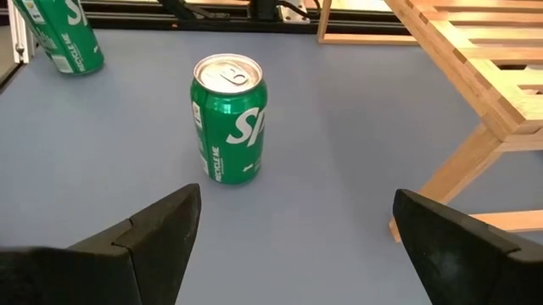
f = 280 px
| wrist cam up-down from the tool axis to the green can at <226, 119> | 0.5 centimetres up. |
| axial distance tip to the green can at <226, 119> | 11.8 centimetres. |
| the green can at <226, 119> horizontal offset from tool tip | 4.8 centimetres left. |
